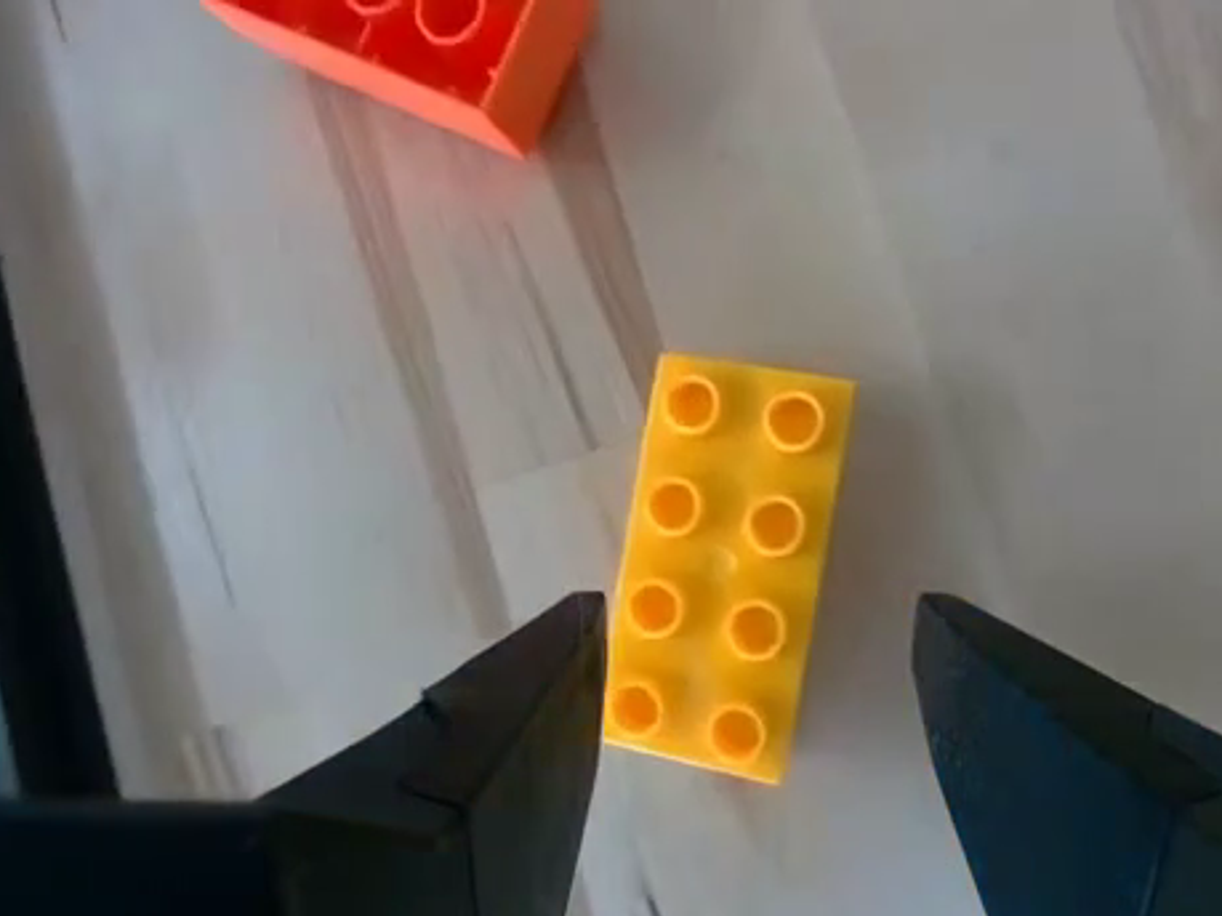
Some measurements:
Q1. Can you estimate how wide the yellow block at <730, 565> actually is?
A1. About 31 mm, judging by the image.

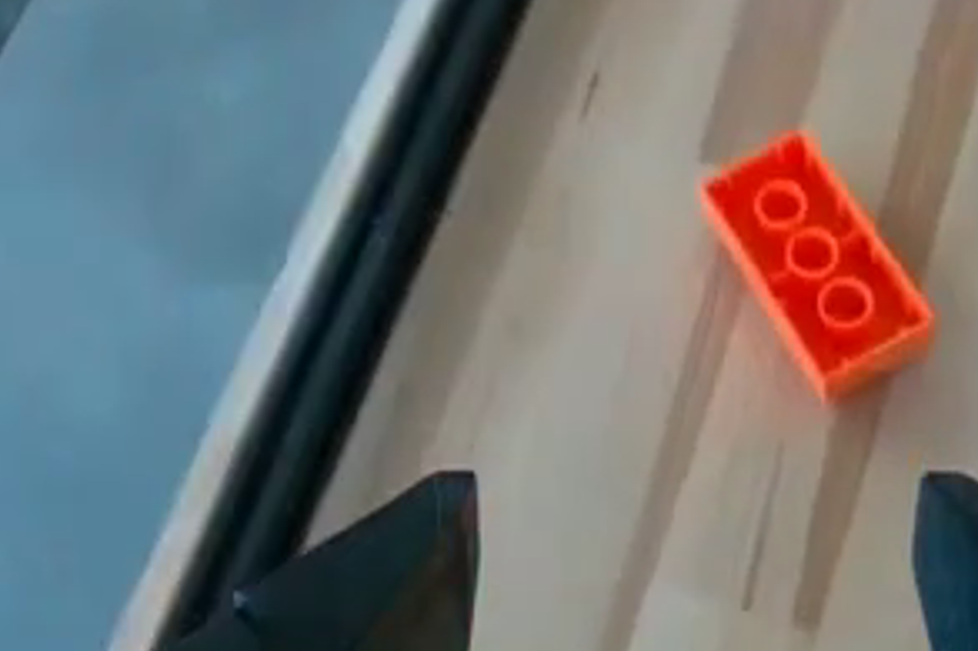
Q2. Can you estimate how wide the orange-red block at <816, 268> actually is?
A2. About 35 mm, judging by the image.

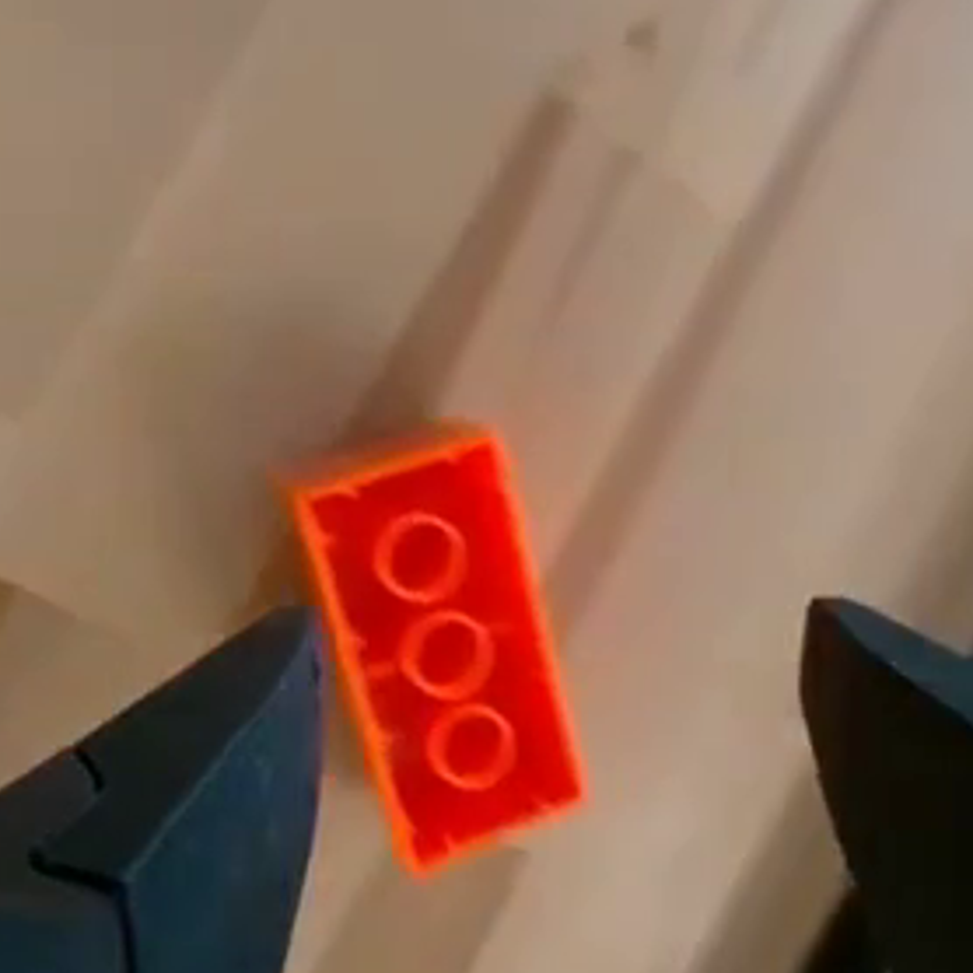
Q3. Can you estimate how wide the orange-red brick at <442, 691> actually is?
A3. About 33 mm, judging by the image.

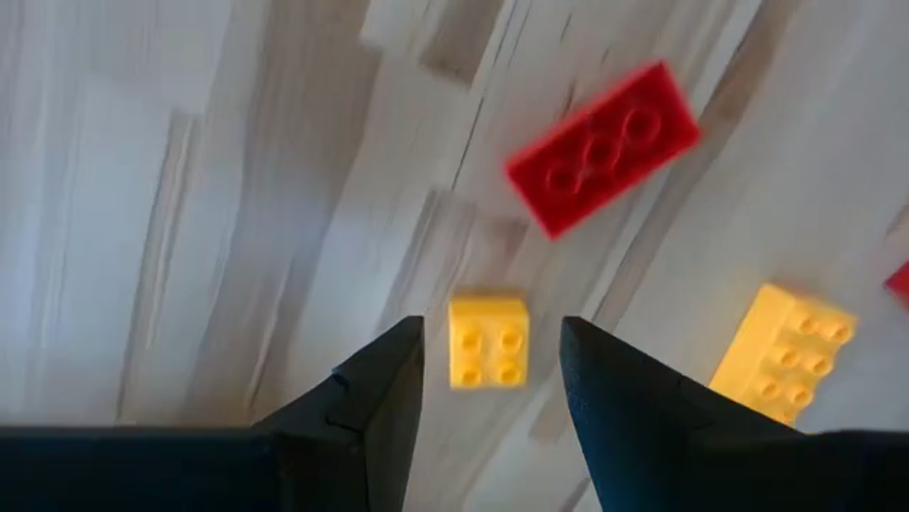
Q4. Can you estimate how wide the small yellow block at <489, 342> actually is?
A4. About 33 mm, judging by the image.

